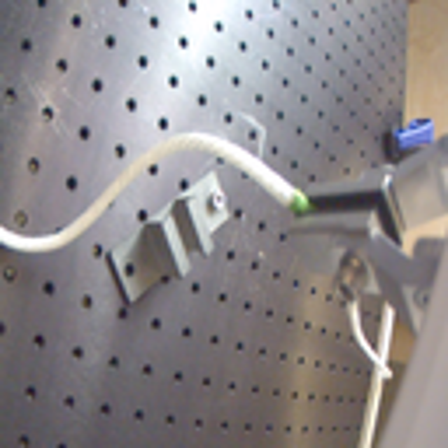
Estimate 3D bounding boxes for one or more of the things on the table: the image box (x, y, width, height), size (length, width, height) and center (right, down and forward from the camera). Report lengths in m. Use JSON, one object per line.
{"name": "gray metal bracket", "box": [108, 172, 120, 132], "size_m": [0.087, 0.032, 0.030], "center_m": [-0.028, 0.005, 0.233]}

